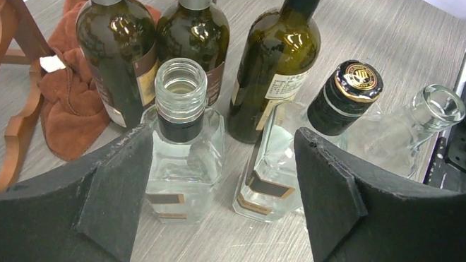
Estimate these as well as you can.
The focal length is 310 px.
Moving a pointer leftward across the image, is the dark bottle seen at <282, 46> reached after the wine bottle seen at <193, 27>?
No
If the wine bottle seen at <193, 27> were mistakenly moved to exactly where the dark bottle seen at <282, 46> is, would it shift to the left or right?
Right
